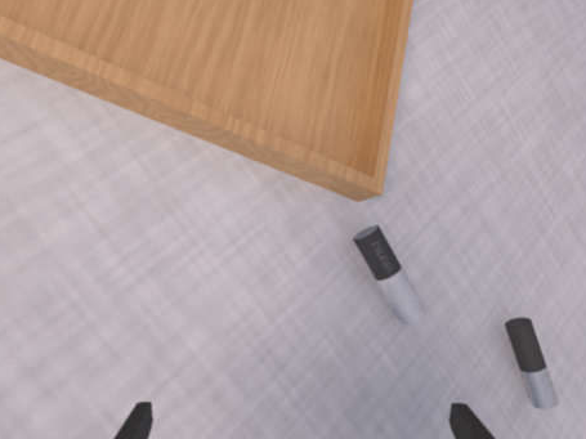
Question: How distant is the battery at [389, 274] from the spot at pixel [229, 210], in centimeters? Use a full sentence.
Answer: The Euclidean distance from the spot at pixel [229, 210] to the battery at [389, 274] measures 8.3 cm.

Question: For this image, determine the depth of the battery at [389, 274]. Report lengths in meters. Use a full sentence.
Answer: Relative to the camera, the battery at [389, 274] sits at a depth of 0.217 m.

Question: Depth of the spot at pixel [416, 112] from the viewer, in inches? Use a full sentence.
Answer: The spot at pixel [416, 112] sits 10.3 in from the camera.

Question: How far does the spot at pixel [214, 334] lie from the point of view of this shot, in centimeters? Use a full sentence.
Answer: The z-distance from the camera to the spot at pixel [214, 334] is 18.4 cm.

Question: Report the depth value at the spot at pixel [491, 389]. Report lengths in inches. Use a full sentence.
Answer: The range from the camera to the spot at pixel [491, 389] is 10.1 in.

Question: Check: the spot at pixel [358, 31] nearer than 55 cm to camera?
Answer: Yes.

